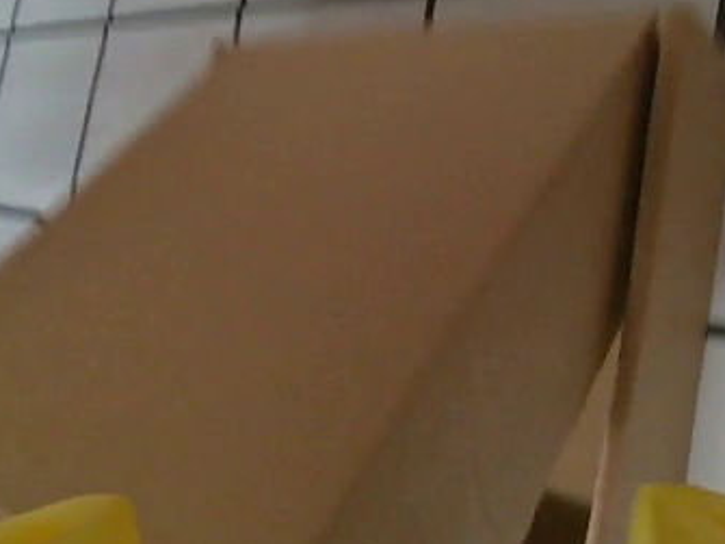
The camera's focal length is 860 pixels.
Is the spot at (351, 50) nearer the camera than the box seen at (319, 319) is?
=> nope
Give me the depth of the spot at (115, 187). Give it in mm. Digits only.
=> 229
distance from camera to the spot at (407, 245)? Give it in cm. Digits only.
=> 16.8
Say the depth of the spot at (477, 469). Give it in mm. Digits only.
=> 158
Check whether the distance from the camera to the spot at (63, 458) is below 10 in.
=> yep
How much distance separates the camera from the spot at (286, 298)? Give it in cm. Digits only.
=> 17.0
